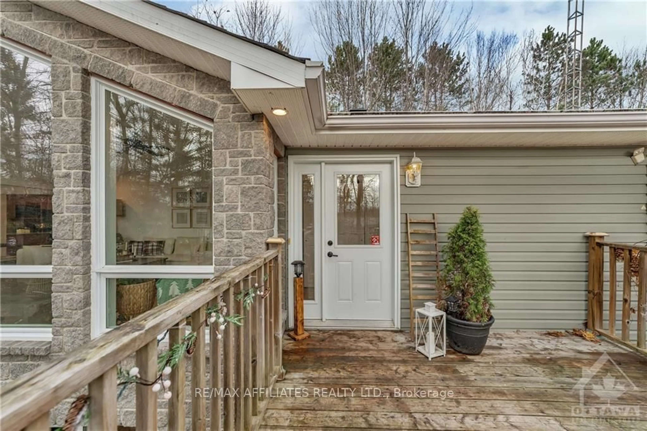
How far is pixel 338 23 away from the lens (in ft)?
17.6

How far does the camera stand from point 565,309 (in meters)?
3.26

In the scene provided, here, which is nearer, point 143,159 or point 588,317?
point 143,159

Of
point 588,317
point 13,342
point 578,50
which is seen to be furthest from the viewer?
point 578,50

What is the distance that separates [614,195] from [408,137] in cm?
262

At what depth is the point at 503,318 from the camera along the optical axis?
328 cm

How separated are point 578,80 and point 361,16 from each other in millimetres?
4231

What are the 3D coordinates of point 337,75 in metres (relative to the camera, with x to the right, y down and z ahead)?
(0.28, -2.77, 5.37)

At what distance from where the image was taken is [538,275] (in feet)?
10.8

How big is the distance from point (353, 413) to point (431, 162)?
8.83 feet

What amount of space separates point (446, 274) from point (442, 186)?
42.4 inches

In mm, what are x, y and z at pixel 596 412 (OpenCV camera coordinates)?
(1929, 1389, 1927)

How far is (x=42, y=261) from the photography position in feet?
7.55

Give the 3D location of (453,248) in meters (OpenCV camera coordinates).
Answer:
(1.37, 0.34, 2.86)

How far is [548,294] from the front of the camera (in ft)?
10.8

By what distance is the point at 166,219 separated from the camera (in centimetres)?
238

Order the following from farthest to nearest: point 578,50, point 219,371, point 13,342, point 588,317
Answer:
point 578,50 > point 588,317 > point 13,342 > point 219,371

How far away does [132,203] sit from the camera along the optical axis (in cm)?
238

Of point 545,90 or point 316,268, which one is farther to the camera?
point 545,90

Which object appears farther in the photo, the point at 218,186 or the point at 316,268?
the point at 316,268

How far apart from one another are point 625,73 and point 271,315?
772cm

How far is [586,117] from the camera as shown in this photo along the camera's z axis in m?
2.56

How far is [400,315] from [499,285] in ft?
4.10
